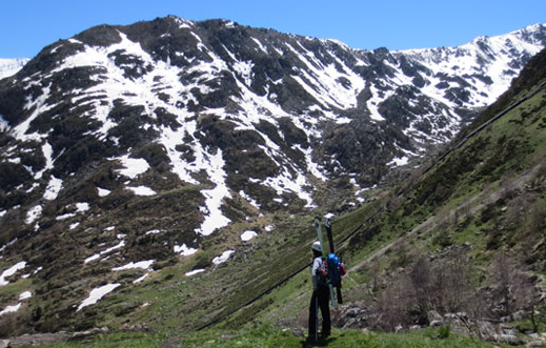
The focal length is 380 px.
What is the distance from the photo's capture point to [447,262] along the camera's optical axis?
49574mm

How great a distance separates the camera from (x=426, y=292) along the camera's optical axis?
1413 inches

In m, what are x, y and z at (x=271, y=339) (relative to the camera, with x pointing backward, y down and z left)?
(-17.05, 7.54, 0.02)

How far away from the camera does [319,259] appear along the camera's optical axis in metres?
15.9

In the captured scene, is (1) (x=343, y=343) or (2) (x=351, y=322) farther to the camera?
(2) (x=351, y=322)

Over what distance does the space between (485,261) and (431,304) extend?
62.7 ft

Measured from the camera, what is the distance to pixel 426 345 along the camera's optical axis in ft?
53.1

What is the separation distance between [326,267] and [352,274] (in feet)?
211

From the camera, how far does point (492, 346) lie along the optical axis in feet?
57.7

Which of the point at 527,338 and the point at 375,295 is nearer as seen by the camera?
the point at 527,338

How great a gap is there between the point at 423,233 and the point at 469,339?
5797cm

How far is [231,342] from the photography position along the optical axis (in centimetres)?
1729

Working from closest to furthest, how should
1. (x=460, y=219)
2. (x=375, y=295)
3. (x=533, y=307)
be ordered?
(x=533, y=307) < (x=375, y=295) < (x=460, y=219)

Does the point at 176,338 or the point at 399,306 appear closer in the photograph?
the point at 176,338

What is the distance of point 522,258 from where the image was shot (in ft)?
136

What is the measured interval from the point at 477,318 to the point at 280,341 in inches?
888

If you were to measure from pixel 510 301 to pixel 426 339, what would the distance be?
21.1 m

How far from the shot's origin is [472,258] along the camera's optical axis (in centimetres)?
5163

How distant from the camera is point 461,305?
34461 millimetres

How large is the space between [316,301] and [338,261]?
1.95 metres

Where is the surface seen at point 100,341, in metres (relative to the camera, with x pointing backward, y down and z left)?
(-22.18, 9.61, 9.82)

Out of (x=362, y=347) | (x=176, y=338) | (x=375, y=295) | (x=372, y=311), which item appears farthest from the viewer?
(x=375, y=295)

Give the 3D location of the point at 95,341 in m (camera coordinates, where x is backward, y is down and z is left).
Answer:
(-22.74, 9.85, 10.37)
